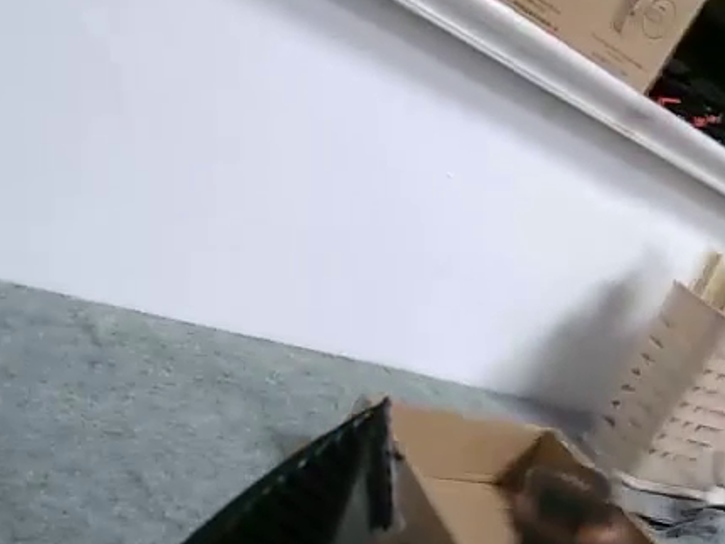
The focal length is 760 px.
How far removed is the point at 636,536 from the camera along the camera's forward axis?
15.92 inches

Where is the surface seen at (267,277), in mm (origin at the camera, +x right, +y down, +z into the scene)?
(-61, 4, 504)

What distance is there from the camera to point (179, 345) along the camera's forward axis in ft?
1.512

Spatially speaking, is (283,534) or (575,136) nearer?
(283,534)

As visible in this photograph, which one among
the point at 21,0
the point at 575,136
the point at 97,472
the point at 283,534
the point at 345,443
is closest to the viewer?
the point at 283,534

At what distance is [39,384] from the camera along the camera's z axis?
0.370 m

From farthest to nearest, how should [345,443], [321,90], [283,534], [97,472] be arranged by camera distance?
[321,90], [97,472], [345,443], [283,534]

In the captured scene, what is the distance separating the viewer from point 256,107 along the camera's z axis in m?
0.453

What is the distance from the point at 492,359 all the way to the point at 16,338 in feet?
1.161

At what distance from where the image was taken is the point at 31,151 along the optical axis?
42.1 centimetres

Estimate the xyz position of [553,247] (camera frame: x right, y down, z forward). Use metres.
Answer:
(0.148, -0.019, 0.584)

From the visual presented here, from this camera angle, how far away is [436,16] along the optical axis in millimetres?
452

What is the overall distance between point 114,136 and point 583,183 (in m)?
0.328

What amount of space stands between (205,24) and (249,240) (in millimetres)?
130

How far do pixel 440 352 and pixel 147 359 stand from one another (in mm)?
237

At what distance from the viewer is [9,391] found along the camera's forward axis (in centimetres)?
35.6

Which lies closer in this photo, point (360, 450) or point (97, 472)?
point (360, 450)

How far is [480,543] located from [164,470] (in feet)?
0.570

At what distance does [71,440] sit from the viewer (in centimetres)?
34.4

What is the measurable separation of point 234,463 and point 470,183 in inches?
10.13

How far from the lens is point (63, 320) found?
43.1 cm

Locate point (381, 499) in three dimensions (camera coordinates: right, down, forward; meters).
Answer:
(0.003, 0.035, 0.115)

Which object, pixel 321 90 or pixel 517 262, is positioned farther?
pixel 517 262
